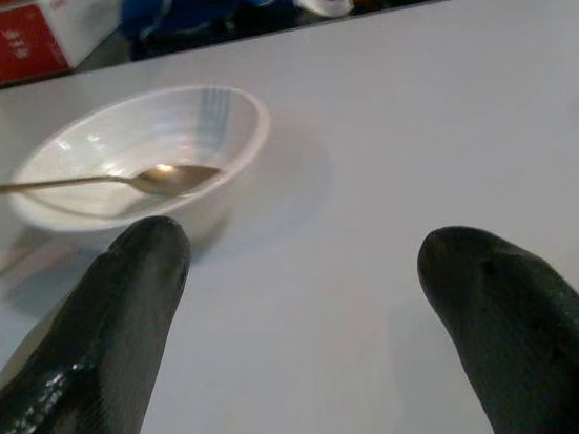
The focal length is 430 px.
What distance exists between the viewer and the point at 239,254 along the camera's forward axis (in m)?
0.25

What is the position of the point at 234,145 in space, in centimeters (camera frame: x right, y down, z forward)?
(-3.6, -4.7, 27.9)

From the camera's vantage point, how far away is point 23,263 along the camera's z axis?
277 mm

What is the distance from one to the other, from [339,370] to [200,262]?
10.7cm

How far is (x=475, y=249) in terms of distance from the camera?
83 mm

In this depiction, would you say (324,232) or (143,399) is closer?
(143,399)

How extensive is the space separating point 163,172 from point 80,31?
563 mm

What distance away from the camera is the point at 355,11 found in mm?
629

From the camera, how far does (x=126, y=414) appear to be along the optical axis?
0.225 ft

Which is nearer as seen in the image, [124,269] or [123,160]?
[124,269]

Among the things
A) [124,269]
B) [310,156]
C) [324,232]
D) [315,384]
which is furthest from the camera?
[310,156]

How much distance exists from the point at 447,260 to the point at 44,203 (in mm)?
230

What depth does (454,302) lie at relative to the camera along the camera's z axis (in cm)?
8.9

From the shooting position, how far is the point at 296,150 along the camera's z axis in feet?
1.06

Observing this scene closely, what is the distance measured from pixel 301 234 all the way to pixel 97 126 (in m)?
0.17

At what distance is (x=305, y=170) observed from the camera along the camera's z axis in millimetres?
300

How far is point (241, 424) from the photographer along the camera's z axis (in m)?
0.17

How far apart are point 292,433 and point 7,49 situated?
2.398 feet

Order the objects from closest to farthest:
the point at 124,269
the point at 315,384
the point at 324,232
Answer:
the point at 124,269 → the point at 315,384 → the point at 324,232

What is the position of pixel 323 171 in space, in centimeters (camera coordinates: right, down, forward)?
(2.3, -3.1, 29.7)

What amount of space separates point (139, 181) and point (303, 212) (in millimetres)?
112

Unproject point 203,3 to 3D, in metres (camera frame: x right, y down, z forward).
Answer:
(-0.131, -0.324, 0.634)

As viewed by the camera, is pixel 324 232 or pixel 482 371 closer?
pixel 482 371
